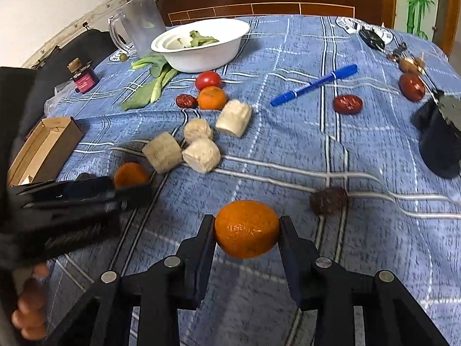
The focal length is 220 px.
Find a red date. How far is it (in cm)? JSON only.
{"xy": [348, 104], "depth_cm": 18.8}
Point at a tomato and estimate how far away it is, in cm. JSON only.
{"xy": [208, 78], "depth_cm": 24.2}
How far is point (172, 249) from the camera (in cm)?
15.0
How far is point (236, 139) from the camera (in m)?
0.20
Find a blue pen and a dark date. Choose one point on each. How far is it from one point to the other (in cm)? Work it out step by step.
Blue pen: pixel (348, 71), depth ≈ 23.3 cm
Dark date: pixel (330, 200), depth ≈ 13.7 cm
Difference in the image plane ≈ 16.2 cm
Depth difference = 23.3 − 13.7 = 9.6 cm
Distance = √(difference in the image plane² + depth difference²) = √(16.2² + 9.6²) = 18.8 cm
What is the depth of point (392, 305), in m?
0.05
